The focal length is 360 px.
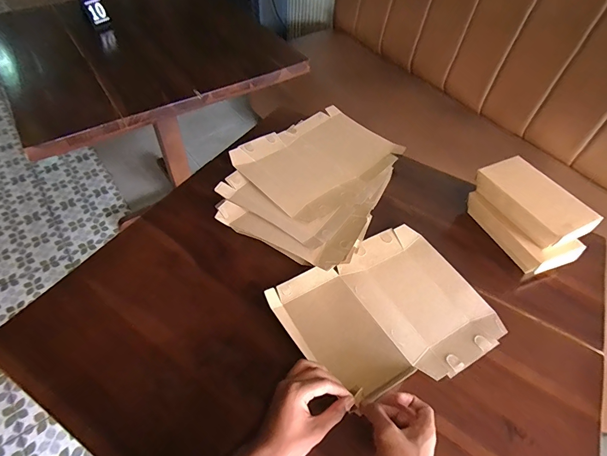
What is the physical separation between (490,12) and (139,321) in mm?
1538

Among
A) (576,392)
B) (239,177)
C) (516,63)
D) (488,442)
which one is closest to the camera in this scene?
(488,442)

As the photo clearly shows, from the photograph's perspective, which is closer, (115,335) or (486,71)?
(115,335)

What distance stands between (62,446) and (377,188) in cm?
119.0

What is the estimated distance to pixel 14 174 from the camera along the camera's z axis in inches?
67.93

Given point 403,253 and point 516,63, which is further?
point 516,63

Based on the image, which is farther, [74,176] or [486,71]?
[74,176]

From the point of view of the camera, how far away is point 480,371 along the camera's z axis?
0.51 metres

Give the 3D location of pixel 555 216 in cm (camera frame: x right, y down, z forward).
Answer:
(42.0, -2.0, 59.4)

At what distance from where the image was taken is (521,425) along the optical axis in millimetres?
481

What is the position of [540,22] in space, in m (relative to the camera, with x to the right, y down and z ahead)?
(0.806, -0.696, 1.208)

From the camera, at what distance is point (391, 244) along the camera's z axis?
655 mm

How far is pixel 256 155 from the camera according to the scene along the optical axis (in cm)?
76.6

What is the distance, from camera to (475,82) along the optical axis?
142.2cm

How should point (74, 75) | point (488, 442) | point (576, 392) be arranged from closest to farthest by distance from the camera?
point (488, 442)
point (576, 392)
point (74, 75)

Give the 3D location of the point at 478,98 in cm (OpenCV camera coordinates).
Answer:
(70.0, -51.9, 142.7)

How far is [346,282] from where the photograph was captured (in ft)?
1.94

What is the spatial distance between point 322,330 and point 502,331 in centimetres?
28.2

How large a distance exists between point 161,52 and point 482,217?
128.1 cm

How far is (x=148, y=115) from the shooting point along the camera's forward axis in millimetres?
889

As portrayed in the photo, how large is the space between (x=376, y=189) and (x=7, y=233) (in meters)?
1.61

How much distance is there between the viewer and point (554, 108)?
1.24m

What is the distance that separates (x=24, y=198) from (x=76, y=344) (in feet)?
4.97
